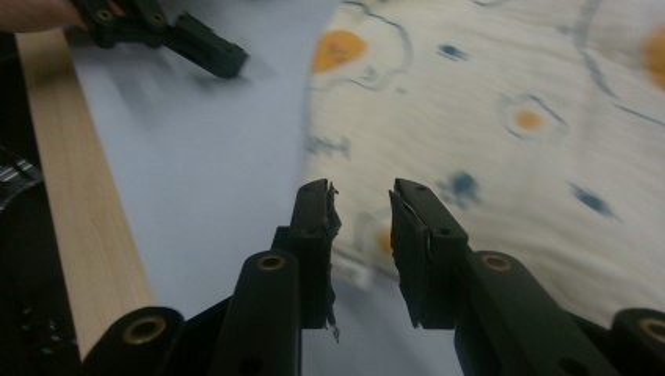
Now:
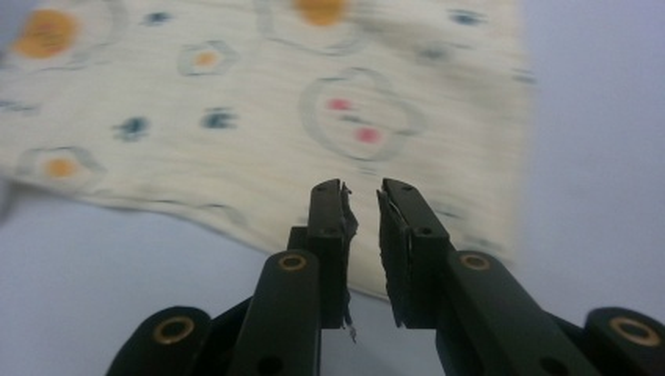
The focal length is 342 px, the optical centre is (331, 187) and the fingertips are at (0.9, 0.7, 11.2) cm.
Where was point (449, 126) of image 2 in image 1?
out of view
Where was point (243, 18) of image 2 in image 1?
[565, 68]
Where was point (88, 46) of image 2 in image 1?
[385, 70]
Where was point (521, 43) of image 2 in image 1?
out of view
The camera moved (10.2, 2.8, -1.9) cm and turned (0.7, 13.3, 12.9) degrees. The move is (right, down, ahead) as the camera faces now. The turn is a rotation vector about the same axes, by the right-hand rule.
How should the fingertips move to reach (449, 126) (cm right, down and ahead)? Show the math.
Same point in image 1: out of view, so can't triangulate
Depth ≈ 16.9 cm
Right of the camera = (x − centre x) × depth / focal length = (449 − 331) × 16.9 / 342 = 5.8 cm
Down from the camera = (y − centre y) × depth / focal length = (126 − 187) × 16.9 / 342 = -3.0 cm
Offset = (right, down, depth) − fingertips = (5.8, -3.0, 16.9) − (0.9, 0.7, 11.2) = (4.9, -3.7, 5.7) cm
Between the fingers? no
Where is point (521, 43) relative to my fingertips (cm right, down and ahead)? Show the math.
Same point in image 1: out of view, so can't triangulate
Depth ≈ 18.9 cm
Right of the camera ≈ 10.6 cm
Down from the camera ≈ -8.1 cm
Offset = (right, down, depth) − fingertips = (10.6, -8.1, 18.9) − (0.9, 0.7, 11.2) = (9.7, -8.8, 7.7) cm
Between the fingers? no
